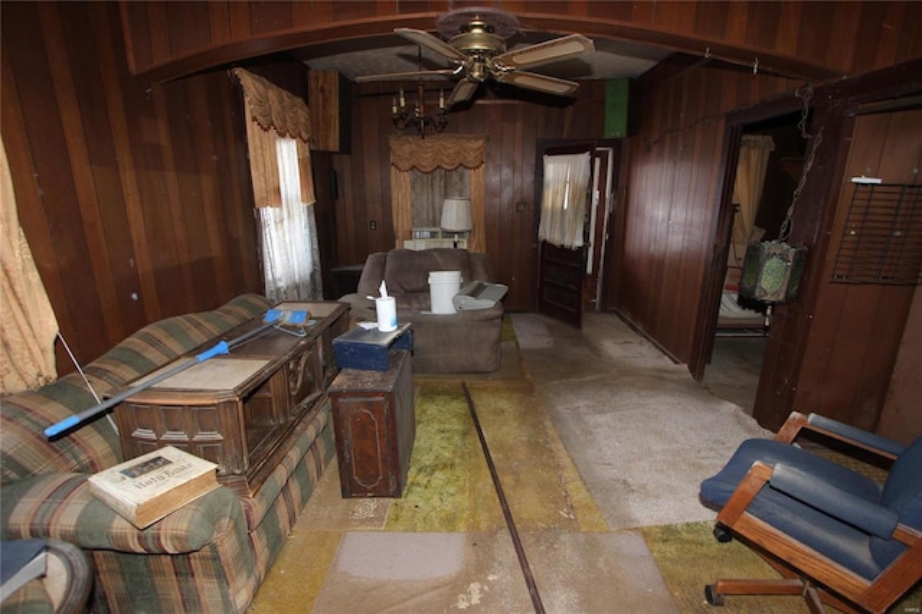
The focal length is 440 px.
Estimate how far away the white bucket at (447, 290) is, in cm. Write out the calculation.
Opposite edges: (445, 270), (445, 314)
Physical span ~ 38.7 cm
Span in pixels = 314 - 270 = 44 px
Depth = focal length * physical span / span in pixels = 440 * 38.7 / 44 = 387.0 cm
